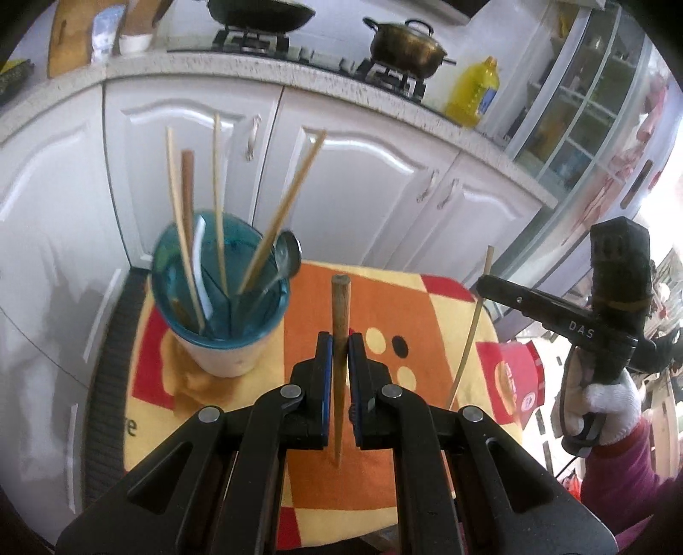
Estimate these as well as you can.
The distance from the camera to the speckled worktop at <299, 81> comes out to 39.6 centimeters.
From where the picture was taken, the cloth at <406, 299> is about 44.4 centimeters away.
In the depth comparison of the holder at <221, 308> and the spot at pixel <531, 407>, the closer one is the holder at <221, 308>.
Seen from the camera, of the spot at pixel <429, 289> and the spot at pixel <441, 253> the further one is the spot at pixel <441, 253>.
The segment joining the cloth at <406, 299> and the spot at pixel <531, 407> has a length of 72.8 centimeters.
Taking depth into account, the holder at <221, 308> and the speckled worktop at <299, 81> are 43.9 centimeters apart.
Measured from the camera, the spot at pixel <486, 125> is 98.4 centimeters away.
